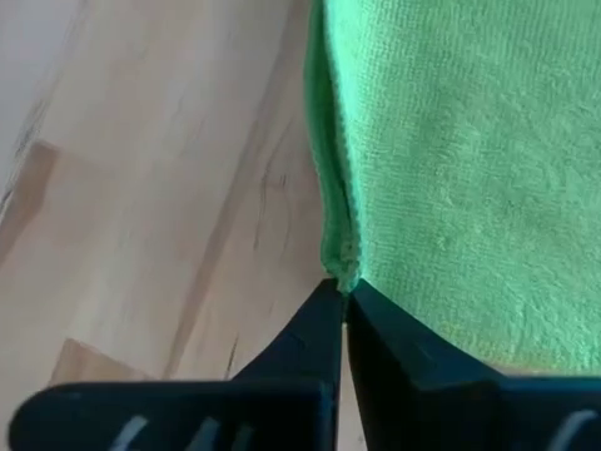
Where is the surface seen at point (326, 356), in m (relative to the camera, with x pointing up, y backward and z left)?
(-0.021, -0.064, -0.004)

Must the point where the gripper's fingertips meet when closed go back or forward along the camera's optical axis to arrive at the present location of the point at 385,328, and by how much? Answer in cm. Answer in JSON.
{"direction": "back", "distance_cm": 3.5}

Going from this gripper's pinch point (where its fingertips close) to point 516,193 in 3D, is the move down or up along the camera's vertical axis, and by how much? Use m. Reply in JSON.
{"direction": "up", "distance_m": 0.029}

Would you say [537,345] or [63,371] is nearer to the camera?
[537,345]

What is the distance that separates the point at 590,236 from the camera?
4.97 inches

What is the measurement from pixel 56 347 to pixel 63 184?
6.3cm

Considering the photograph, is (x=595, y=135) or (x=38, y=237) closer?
(x=595, y=135)

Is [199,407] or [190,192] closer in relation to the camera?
[199,407]

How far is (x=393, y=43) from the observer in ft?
0.449

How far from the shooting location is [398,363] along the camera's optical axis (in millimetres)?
62

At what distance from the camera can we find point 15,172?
16.4 cm

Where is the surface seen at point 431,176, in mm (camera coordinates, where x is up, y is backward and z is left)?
(16, -132, -43)

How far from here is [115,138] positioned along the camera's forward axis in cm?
15.8

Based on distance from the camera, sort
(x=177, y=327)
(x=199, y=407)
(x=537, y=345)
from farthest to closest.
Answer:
1. (x=177, y=327)
2. (x=537, y=345)
3. (x=199, y=407)

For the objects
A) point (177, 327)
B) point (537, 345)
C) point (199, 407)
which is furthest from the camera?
point (177, 327)

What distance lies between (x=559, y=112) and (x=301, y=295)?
0.105 m

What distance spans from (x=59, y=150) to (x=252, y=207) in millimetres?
83

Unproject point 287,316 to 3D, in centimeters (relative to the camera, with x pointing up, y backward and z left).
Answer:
(-3.2, -14.2, 0.4)

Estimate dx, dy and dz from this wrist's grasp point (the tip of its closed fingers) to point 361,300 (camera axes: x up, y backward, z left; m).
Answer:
(0.003, 0.020, -0.001)

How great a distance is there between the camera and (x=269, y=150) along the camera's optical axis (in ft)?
0.485

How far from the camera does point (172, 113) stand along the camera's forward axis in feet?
0.510

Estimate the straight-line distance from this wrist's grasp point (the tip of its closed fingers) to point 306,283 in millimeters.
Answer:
34

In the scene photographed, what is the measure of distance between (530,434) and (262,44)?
149 mm

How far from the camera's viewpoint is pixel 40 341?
0.156 meters

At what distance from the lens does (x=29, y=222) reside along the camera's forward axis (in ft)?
0.528

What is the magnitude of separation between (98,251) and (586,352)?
0.171m
